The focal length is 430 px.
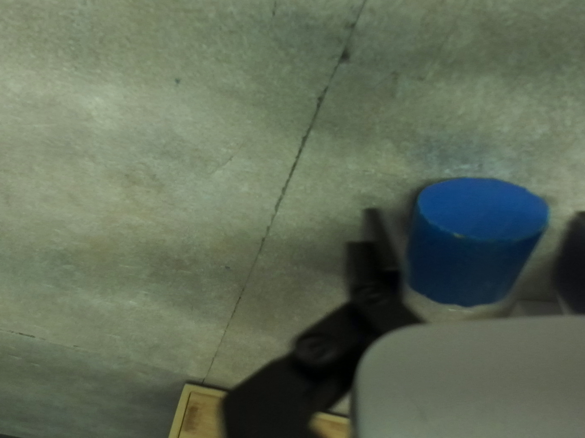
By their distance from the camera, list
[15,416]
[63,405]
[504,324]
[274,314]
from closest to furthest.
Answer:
[504,324], [274,314], [63,405], [15,416]

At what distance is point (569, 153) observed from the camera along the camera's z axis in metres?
0.150

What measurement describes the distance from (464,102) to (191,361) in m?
0.249

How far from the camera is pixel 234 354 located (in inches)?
11.50

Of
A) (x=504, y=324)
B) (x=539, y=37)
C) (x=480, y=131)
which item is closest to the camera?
(x=504, y=324)

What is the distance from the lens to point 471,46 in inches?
4.98

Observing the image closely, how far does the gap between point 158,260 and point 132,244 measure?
0.015 meters

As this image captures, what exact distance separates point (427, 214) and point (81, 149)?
135 mm

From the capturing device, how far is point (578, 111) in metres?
0.138

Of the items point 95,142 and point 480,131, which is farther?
point 95,142

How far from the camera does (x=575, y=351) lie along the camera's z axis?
7.5cm

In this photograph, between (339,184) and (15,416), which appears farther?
(15,416)

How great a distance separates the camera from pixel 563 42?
0.123 m

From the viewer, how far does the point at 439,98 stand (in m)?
0.140

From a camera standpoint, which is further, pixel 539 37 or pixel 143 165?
pixel 143 165

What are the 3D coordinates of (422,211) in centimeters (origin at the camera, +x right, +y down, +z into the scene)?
(4.5, -0.2, 15.0)

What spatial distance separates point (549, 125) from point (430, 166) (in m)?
0.039

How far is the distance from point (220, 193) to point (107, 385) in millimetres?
263

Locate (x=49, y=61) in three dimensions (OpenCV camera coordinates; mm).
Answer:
(-81, -53, 145)

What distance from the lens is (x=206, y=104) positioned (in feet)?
0.494

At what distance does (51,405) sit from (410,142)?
0.426 m

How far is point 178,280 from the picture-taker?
23.2 cm

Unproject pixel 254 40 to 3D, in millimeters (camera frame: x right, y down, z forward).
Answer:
(-11, -54, 132)
